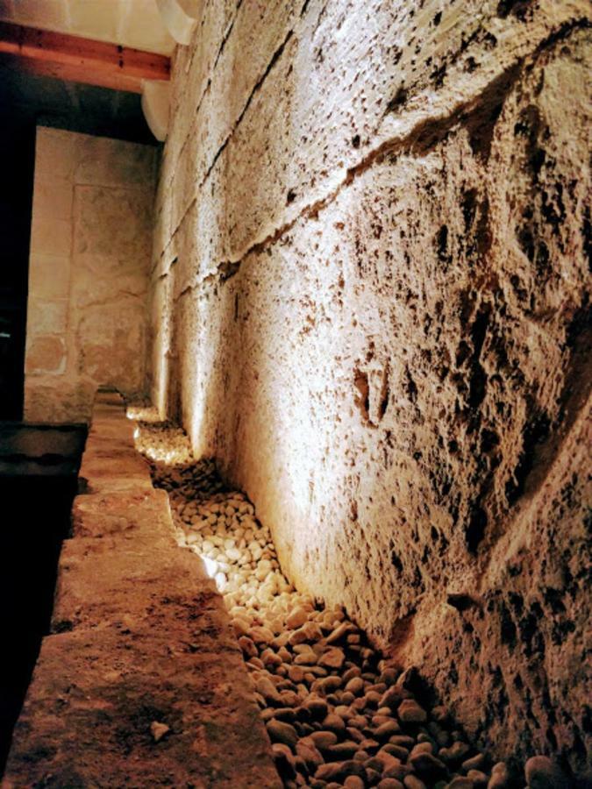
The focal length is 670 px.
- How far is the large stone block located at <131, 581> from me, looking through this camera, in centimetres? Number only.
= 103.6
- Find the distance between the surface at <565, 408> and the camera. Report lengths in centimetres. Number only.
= 88.4
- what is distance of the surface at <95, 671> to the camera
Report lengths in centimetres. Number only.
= 92.8
